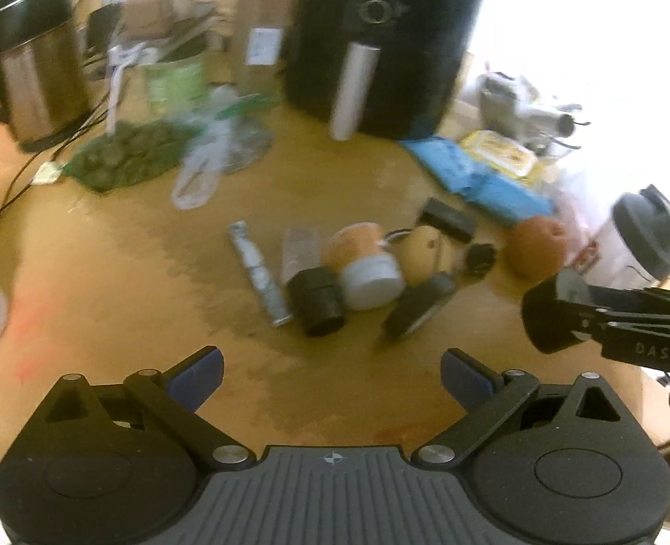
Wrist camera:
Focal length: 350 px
1. point (357, 296) further than 65 centimeters from cam
no
2. What's the depth of point (198, 105) in this frame?
~43.4 centimeters
3. What is the depth value of the disc at (549, 317)?
~21.1 centimeters
4. Tell me the distance from the viewpoint to point (327, 25).
~36.6 centimeters
5. Can you tell me whether point (241, 356) or point (481, 348) is closer to the camera?
point (241, 356)
6. Give the depth of point (594, 364) relative to the camera.
~33.6 centimeters
7. Camera-to-point (335, 181) range?
~42.2 centimeters
